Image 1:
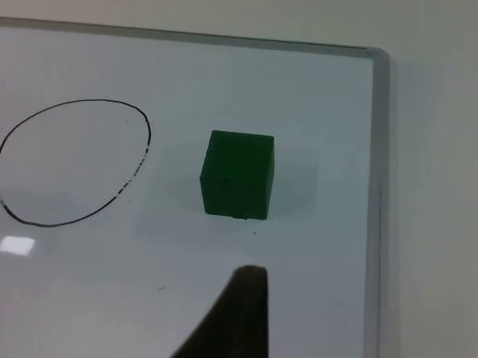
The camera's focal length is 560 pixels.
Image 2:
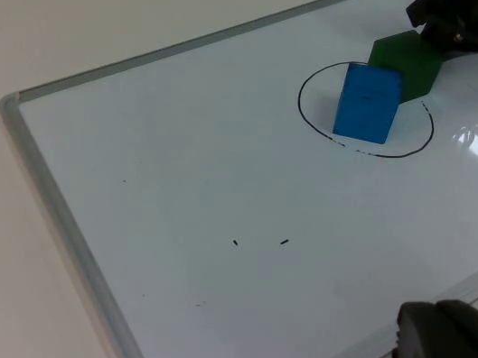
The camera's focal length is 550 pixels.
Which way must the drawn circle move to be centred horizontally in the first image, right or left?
right

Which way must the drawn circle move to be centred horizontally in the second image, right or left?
left

